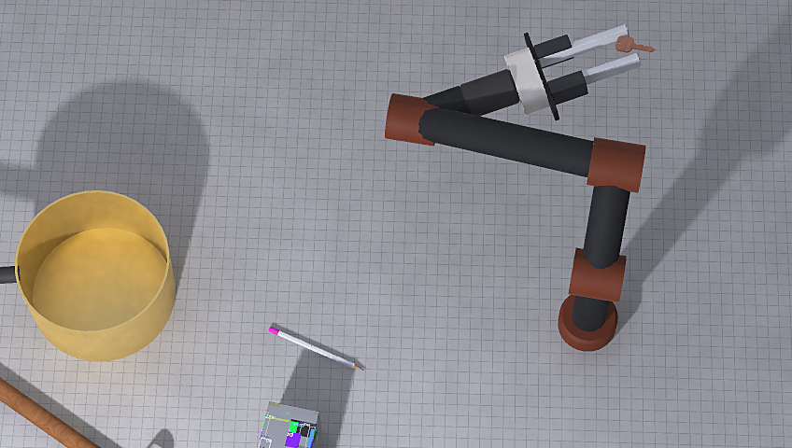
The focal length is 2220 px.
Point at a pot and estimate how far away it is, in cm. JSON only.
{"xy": [95, 274], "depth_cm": 297.9}
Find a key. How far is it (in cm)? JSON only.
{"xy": [629, 45], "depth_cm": 286.0}
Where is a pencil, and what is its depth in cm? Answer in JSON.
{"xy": [314, 348], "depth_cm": 293.3}
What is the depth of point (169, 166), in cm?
304.6
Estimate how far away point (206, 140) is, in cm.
306.1
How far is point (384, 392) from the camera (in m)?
2.92
